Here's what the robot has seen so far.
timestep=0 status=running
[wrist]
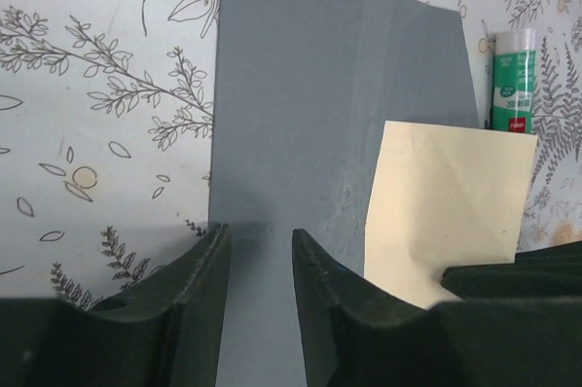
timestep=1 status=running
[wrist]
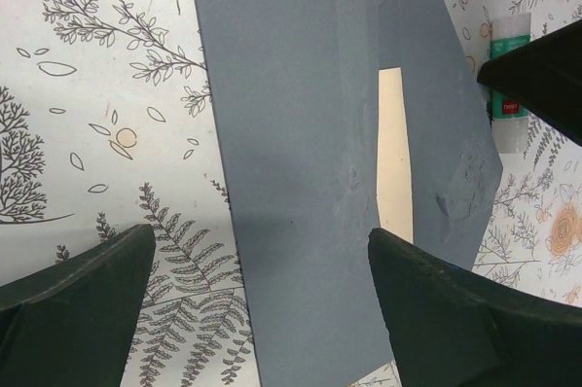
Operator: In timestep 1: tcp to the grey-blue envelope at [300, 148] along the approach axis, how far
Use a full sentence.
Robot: Along the gripper's pointing direction, the grey-blue envelope at [300, 148] lies ahead of the fingertips by 1.9 in.
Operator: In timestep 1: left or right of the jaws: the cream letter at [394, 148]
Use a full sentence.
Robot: To grasp the cream letter at [394, 148], the jaws have to slide right.
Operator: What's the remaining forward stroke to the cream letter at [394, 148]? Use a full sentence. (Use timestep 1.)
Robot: Looking down the gripper's axis, the fingertips are behind the cream letter at [394, 148] by 2.7 in.
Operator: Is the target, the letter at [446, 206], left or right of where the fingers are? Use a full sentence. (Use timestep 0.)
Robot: Relative to my fingers, the letter at [446, 206] is on my right.
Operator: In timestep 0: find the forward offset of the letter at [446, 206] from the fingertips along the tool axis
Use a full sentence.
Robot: Moving straight along its axis, the tool tip reaches the level of the letter at [446, 206] after 1.5 in.
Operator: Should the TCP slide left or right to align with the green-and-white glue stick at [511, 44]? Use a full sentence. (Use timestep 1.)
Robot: Relative to the end effector, the green-and-white glue stick at [511, 44] falls on the right.
